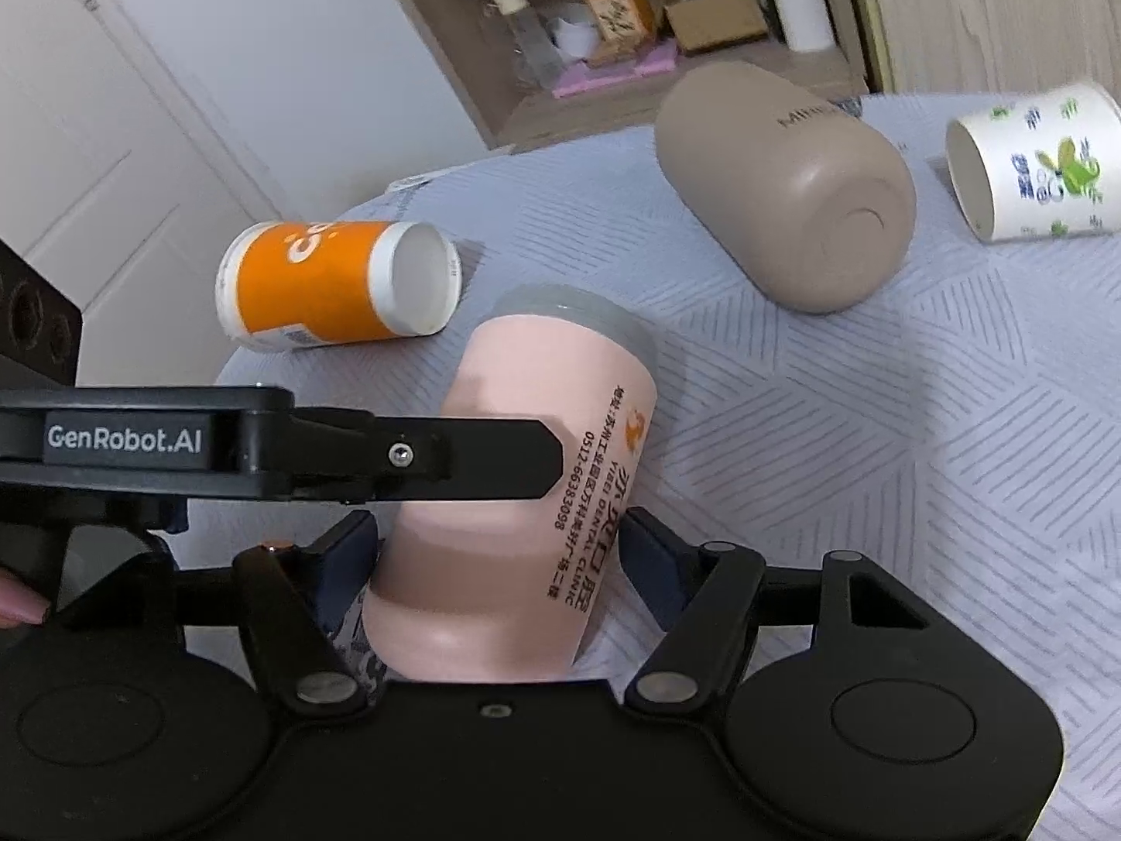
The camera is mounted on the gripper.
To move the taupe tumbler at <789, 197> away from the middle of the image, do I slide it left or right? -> right
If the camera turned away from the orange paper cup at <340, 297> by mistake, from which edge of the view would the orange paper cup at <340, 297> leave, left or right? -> left
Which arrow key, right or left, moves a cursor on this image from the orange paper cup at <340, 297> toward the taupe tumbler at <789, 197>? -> right
